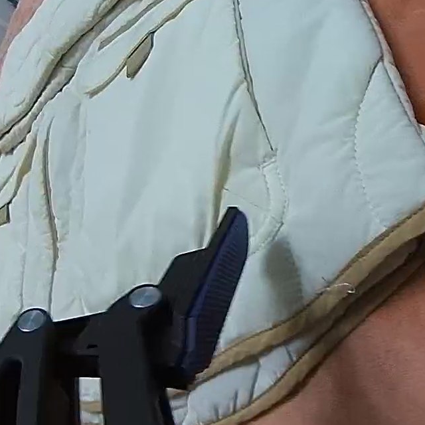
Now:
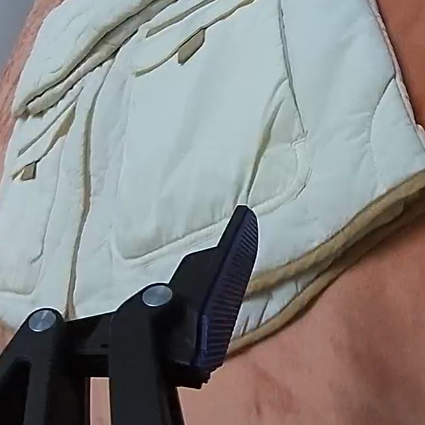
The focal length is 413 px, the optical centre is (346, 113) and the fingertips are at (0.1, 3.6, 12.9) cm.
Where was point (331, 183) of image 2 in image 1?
[312, 219]
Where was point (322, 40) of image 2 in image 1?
[285, 26]
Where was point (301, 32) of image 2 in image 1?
[259, 19]
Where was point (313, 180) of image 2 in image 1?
[290, 216]
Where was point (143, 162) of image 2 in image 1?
[99, 203]
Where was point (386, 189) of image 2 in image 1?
[385, 227]
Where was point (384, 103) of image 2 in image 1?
[371, 100]
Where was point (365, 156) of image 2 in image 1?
[351, 178]
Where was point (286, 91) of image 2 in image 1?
[244, 99]
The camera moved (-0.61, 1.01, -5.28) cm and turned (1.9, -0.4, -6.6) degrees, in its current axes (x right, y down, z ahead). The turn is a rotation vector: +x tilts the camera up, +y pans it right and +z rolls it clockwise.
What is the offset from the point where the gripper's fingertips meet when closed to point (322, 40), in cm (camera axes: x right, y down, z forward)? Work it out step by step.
Same point in image 1: (285, 26)
Lens distortion: small
Corrected for the turn = (285, 26) rotated by (-1.9, 0.4, 6.6) degrees = (298, 34)
Parallax in x = 298 − 322 = -24 px
Pixels from centre = 298 − 346 = -48 px
Depth = (focal length × move right − pixels from centre × move ahead) ÷ parallax = (413 × (-0.61) − (-48) × (-5.28)) ÷ (-24) = (-251.93 − 253.44) ÷ (-24) = -505.37 ÷ (-24) = 21.1 cm
Right of the camera = (x − centre x) × depth ÷ focal length = (322 − 346) × 21.1 ÷ 413 = -1.2 cm
Down from the camera = (y − centre y) × depth ÷ focal length = (40 − 113) × 21.1 ÷ 413 = -3.7 cm
Offset = (right, down, depth) − fingertips = (-1.2, -3.7, 21.1) − (0.1, 3.6, 12.9) = (-1.3, -7.3, 8.2) cm
Would the fingertips close on that exact spot? no
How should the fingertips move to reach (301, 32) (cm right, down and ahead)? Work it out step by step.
Same point in image 1: (259, 19)
Lens distortion: small
Corrected for the turn = (259, 19) rotated by (-1.9, 0.4, 6.6) degrees = (273, 24)
Parallax in x = 273 − 301 = -28 px
Pixels from centre = 273 − 346 = -73 px
Depth = (focal length × move right − pixels from centre × move ahead) ÷ parallax = (413 × (-0.61) − (-73) × (-5.28)) ÷ (-28) = (-251.93 − 385.44) ÷ (-28) = -637.37 ÷ (-28) = 22.8 cm
Right of the camera = (x − centre x) × depth ÷ focal length = (301 − 346) × 22.8 ÷ 413 = -2.5 cm
Down from the camera = (y − centre y) × depth ÷ focal length = (32 − 113) × 22.8 ÷ 413 = -4.5 cm
Offset = (right, down, depth) − fingertips = (-2.5, -4.5, 22.8) − (0.1, 3.6, 12.9) = (-2.6, -8.1, 9.9) cm
Would the fingertips close on that exact spot? no
